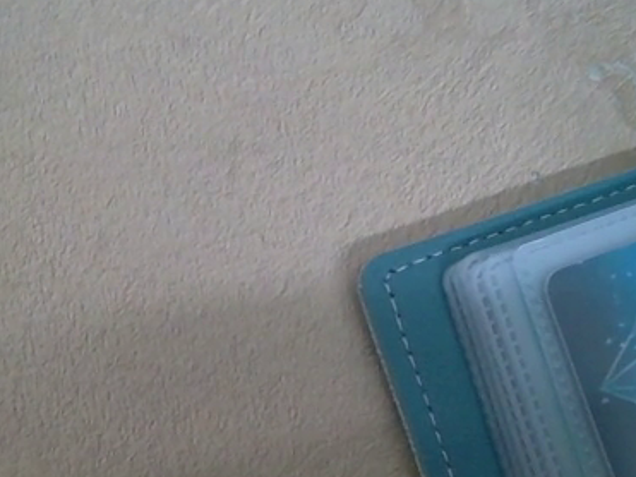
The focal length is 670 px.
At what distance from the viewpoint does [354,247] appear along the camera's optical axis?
107 millimetres

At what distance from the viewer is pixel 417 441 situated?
0.10 m

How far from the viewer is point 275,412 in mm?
101

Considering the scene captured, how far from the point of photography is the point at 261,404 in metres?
0.10

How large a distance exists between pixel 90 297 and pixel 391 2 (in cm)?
6.8

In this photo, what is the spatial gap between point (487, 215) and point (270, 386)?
0.04 metres

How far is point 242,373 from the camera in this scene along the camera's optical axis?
0.10 metres

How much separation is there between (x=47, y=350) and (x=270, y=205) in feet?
0.13

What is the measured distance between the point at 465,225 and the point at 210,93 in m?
0.05

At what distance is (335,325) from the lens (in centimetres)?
10.5

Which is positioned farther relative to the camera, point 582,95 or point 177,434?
point 582,95

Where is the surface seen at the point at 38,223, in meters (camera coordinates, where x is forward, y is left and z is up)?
(0.098, 0.042, 0.002)

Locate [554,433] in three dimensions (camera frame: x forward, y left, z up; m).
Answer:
(0.097, -0.033, -0.028)

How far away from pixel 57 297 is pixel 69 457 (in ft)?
0.08

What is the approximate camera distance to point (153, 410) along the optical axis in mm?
97

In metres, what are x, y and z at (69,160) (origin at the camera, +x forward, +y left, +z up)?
(0.100, 0.038, 0.012)

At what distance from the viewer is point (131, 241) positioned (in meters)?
0.10

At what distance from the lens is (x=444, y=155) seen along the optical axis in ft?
0.37
